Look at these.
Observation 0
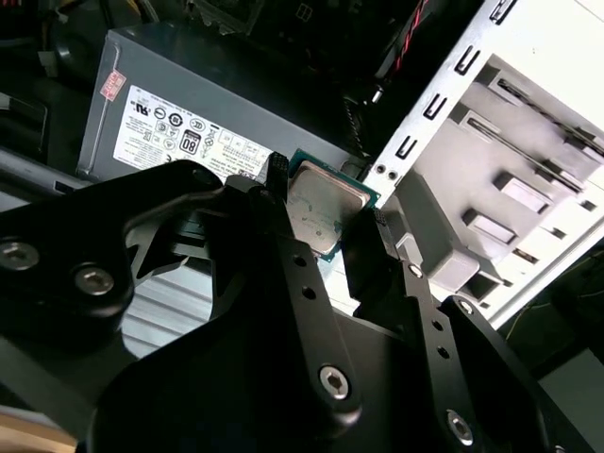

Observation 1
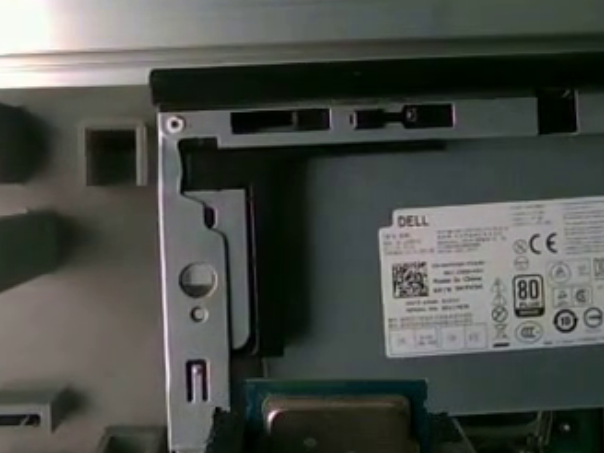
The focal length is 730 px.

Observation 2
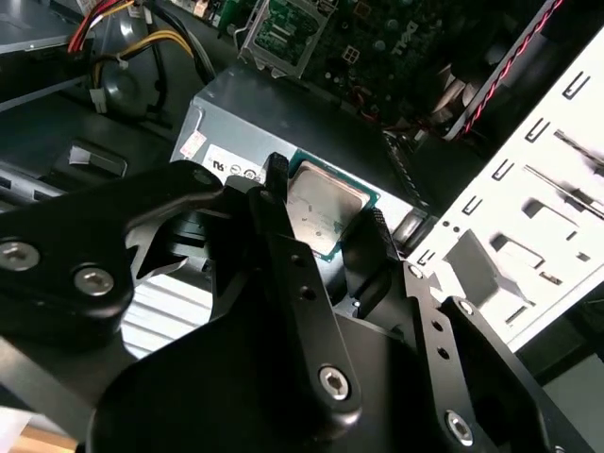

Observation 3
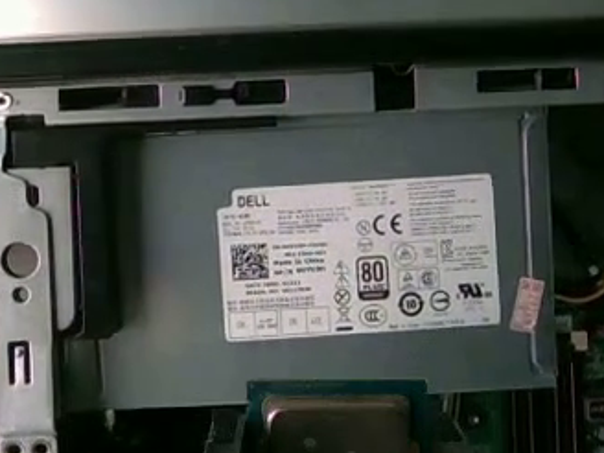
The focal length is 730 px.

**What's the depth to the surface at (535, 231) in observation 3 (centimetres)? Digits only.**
20.7

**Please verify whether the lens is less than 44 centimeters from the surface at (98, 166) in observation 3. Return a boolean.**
true

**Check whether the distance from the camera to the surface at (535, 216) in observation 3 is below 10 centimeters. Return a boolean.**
false

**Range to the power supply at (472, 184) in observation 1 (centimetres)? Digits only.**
21.0

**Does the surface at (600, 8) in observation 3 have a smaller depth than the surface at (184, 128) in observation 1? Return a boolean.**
false

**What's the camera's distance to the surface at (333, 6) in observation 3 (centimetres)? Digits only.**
35.6

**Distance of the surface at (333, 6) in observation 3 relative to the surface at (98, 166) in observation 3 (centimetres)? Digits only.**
20.1

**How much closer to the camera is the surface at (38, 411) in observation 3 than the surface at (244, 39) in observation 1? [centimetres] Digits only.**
16.9

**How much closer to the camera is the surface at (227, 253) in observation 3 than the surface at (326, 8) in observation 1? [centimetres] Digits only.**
15.6

